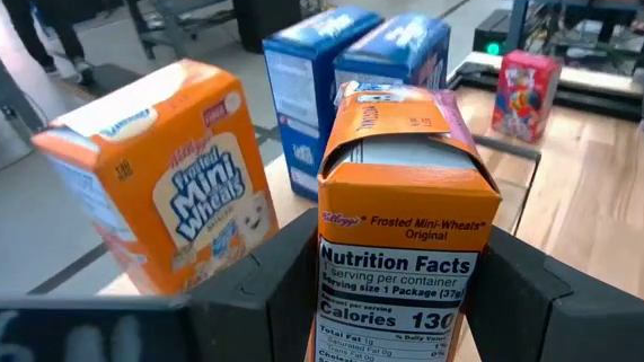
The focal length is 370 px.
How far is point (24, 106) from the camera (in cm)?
236.3
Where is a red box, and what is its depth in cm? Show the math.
Position in the image: (528, 70)
Endpoints: (514, 136), (534, 54)
Size in the image = sqrt((534 - 514)**2 + (136 - 54)**2) = 84 px
Physical size ~ 12.7 cm
Depth = focal length * physical size / size in the image = 370 * 12.7 / 84 = 55.9 cm
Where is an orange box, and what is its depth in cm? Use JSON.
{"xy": [152, 151], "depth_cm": 13.8}
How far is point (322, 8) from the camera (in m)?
4.275
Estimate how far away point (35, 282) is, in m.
1.483
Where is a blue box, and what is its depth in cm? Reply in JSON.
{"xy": [302, 47], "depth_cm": 19.8}
